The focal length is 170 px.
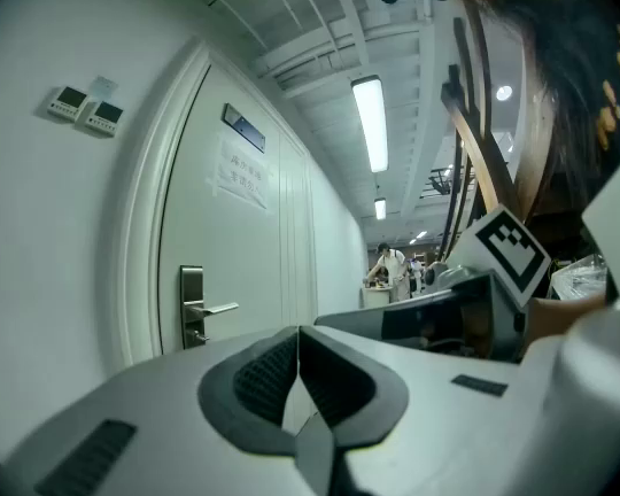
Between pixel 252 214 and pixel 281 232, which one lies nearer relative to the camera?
pixel 252 214

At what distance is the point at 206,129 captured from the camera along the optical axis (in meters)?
0.478

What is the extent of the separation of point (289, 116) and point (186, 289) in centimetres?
139.5

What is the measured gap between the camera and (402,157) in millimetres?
2093

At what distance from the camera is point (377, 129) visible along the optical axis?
1.232 m

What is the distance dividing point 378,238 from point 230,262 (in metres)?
4.499

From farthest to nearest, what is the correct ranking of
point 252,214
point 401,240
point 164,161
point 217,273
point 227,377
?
point 401,240 → point 252,214 → point 217,273 → point 164,161 → point 227,377

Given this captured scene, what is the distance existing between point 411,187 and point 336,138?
156.5 cm

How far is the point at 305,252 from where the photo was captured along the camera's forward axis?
1.137 meters

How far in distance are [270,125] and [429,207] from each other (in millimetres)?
4261

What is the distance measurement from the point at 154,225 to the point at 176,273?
0.139m

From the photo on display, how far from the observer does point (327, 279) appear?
153.3 centimetres

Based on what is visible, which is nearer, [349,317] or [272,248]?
[349,317]

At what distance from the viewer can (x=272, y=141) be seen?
2.882 ft

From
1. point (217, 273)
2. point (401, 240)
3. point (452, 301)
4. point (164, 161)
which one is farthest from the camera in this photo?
point (401, 240)

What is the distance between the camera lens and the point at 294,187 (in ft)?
3.520

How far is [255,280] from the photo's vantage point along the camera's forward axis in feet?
2.214

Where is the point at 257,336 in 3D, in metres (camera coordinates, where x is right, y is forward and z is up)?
(-0.029, 0.089, -0.050)

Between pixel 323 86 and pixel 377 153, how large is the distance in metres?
0.793

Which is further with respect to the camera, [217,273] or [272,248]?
[272,248]

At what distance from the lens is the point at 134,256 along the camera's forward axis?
278 millimetres

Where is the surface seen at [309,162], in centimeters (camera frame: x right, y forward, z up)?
(0.2, 134.9, 71.1)

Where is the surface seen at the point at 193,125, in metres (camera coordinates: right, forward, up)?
(-0.384, 0.431, 0.412)
